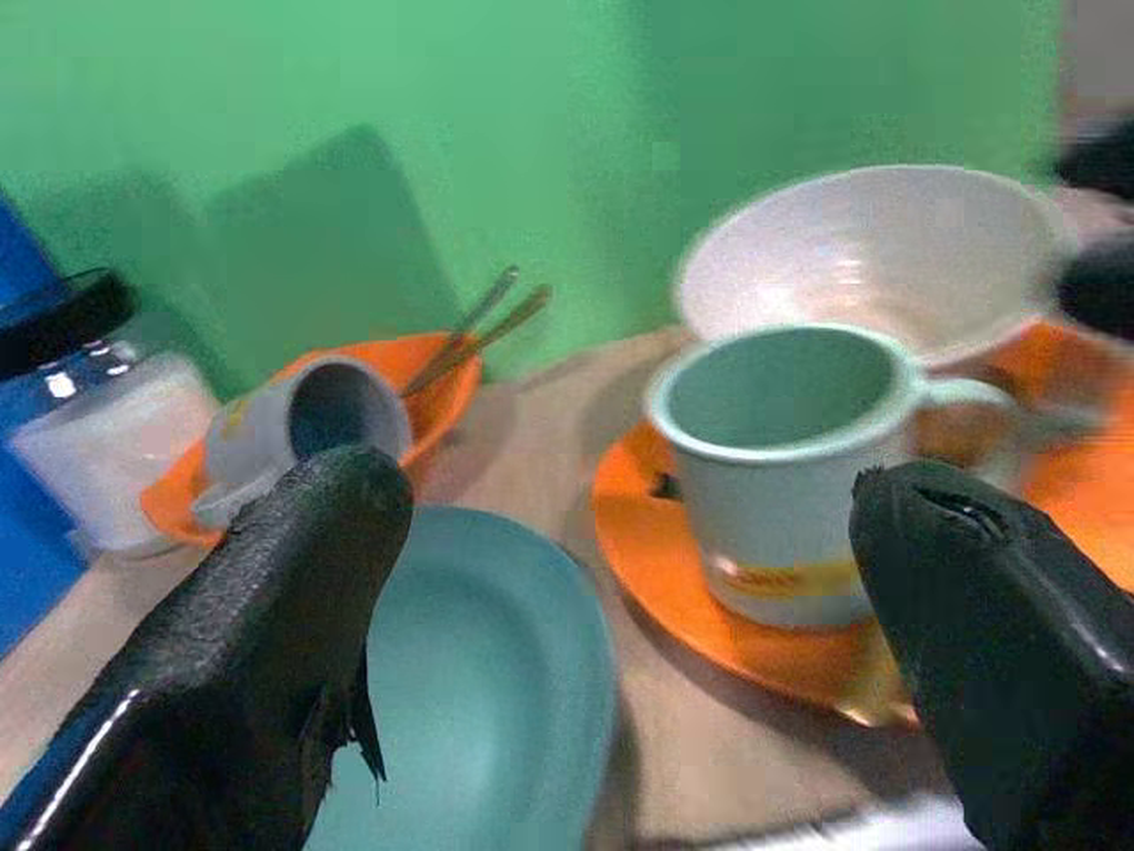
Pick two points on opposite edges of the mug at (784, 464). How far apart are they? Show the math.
Physical size ≈ 9.9 cm
Edges: (705, 577), (877, 333)
Size in the image = √((877 − 705)² + (577 − 333)²) = 299 px
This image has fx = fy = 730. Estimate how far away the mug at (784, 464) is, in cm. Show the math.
Depth = focal length × physical size / size in the image = 730 × 9.9 / 299 = 24.2 cm
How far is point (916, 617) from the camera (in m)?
0.084
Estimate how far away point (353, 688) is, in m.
0.084
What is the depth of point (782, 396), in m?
0.260
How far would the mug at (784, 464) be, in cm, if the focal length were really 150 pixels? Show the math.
Depth = focal length × physical size / size in the image = 150 × 9.9 / 299 = 5.0 cm
